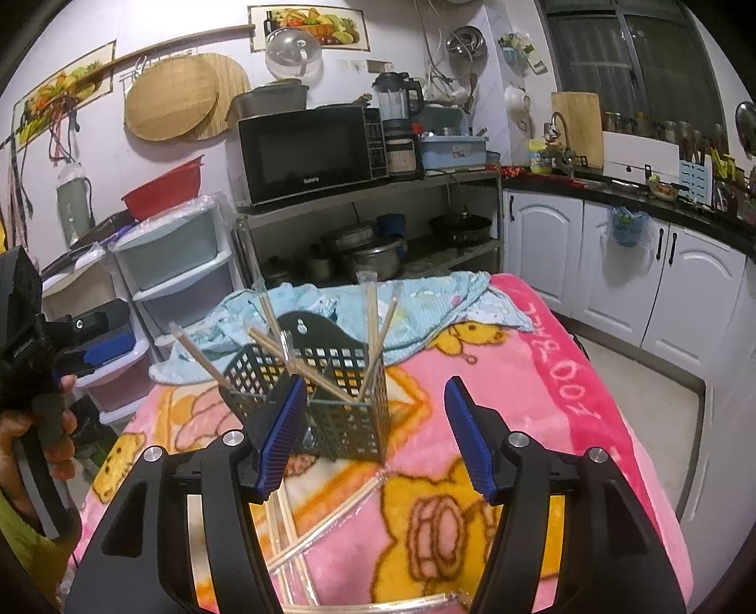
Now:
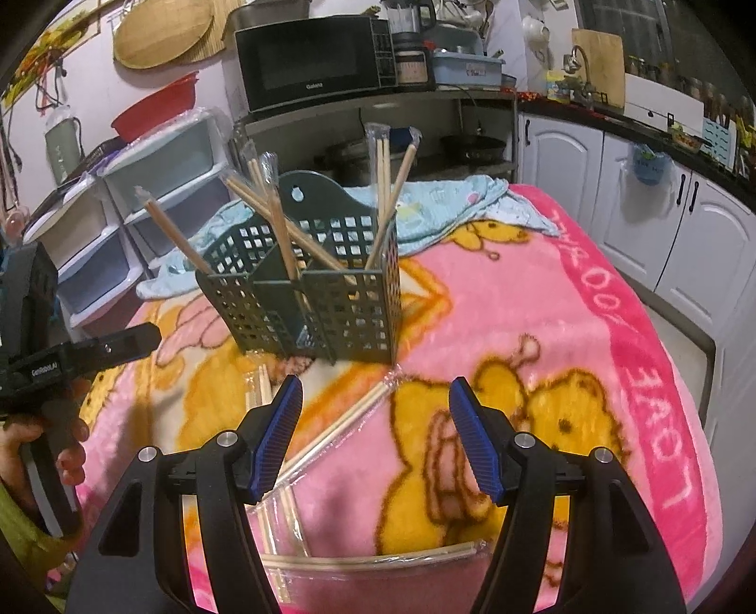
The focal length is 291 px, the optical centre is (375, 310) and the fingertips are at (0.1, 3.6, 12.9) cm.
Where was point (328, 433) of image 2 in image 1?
[332, 516]
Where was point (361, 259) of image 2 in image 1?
[355, 380]
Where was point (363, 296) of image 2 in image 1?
[355, 410]
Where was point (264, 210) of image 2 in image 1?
[277, 352]
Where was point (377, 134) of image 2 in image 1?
[366, 279]
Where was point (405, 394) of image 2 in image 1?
[392, 486]
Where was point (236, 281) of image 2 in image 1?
[255, 400]
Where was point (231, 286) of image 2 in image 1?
[251, 403]
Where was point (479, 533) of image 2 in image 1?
[450, 587]
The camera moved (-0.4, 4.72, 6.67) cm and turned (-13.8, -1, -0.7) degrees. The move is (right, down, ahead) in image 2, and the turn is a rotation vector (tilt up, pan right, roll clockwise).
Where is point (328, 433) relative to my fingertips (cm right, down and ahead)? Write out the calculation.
Same point in image 1: (332, 516)
Lens distortion: too large to triangulate
Estimated depth: about 21.3 cm
Right of the camera: about -3.7 cm
Down from the camera: about 9.7 cm
Offset = (right, down, depth) - fingertips = (-3.7, 9.7, 21.3) - (0.1, 3.6, 12.9) = (-3.8, 6.1, 8.4) cm
Would closing now pinch that exact spot? no
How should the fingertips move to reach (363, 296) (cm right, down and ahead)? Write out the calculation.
Same point in image 1: (355, 410)
Lens distortion: too large to triangulate
Estimated depth: about 21.1 cm
Right of the camera = (x - centre x) * depth / focal length = (363 - 375) * 21.1 / 291 = -0.9 cm
Down from the camera = (y - centre y) * depth / focal length = (296 - 310) * 21.1 / 291 = -1.0 cm
Offset = (right, down, depth) - fingertips = (-0.9, -1.0, 21.1) - (0.1, 3.6, 12.9) = (-1.0, -4.6, 8.2) cm
Would closing now pinch that exact spot? no
